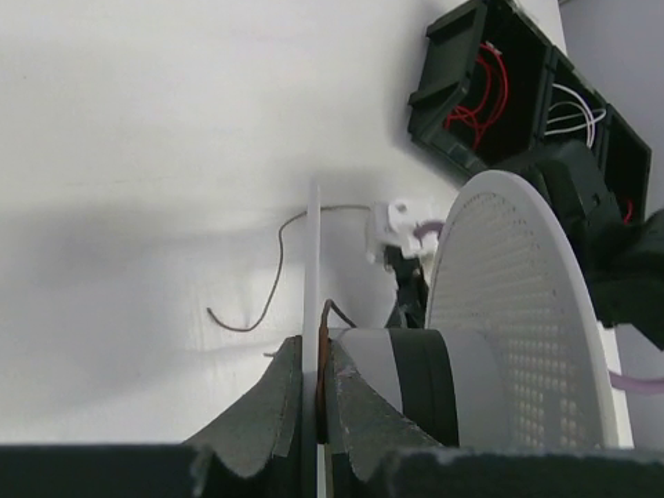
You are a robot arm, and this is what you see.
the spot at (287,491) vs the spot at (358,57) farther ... the spot at (358,57)
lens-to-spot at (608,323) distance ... 34.9 cm
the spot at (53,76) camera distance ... 37.2 cm
